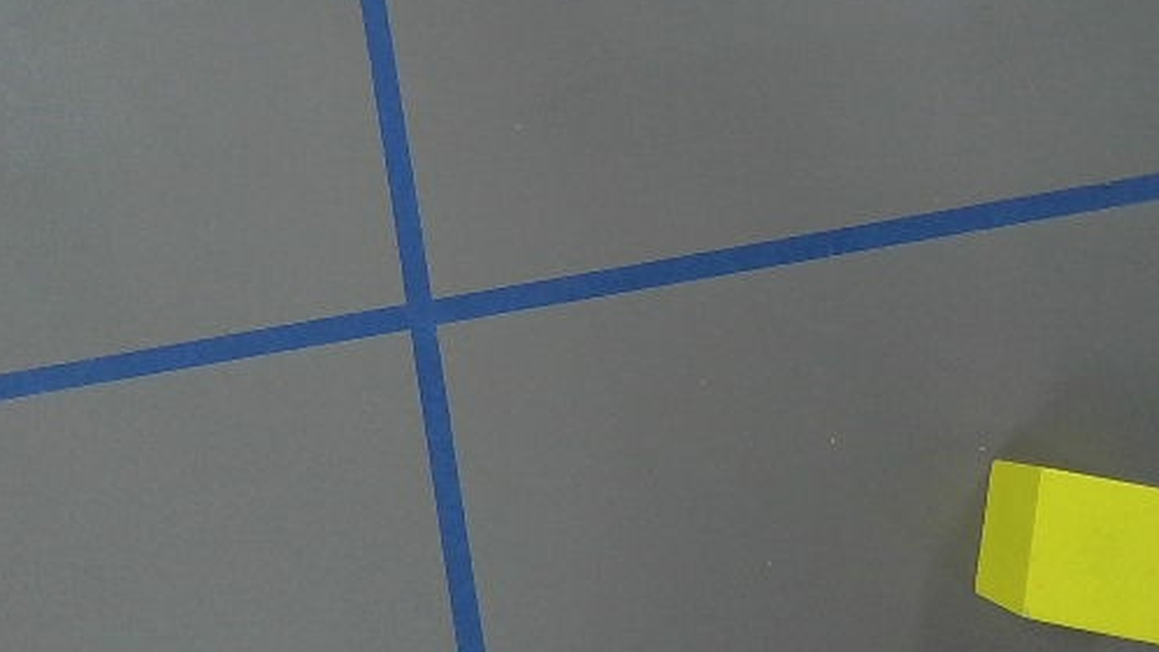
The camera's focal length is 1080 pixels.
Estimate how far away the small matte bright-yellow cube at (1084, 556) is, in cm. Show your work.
Real size: about 4.8 cm
Edge pixels: (1071, 625), (1099, 479)
Size in the image = sqrt((1099 - 1071)^2 + (625 - 479)^2) = 149 px
Depth = focal length * real size / size in the image = 1080 * 4.8 / 149 = 34.8 cm
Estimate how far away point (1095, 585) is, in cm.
35.2
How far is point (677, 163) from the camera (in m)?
0.42
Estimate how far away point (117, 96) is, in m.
0.43
